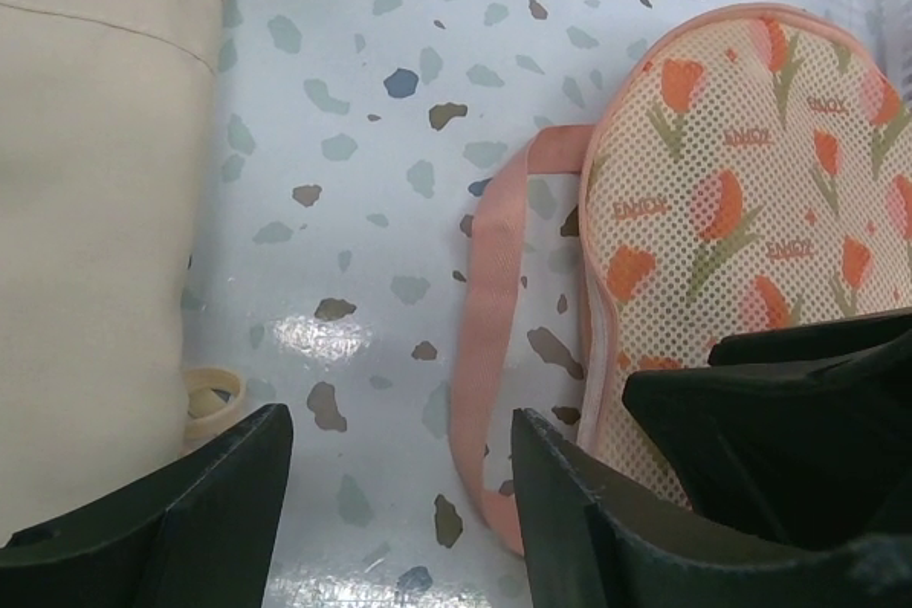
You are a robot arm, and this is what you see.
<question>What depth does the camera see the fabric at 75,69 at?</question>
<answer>16.2 centimeters</answer>
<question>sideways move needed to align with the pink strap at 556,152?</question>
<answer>right 6.2 centimeters</answer>
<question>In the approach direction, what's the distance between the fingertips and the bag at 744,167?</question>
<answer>12.2 centimeters</answer>
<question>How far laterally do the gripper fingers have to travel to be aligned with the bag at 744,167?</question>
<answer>right 13.3 centimeters</answer>
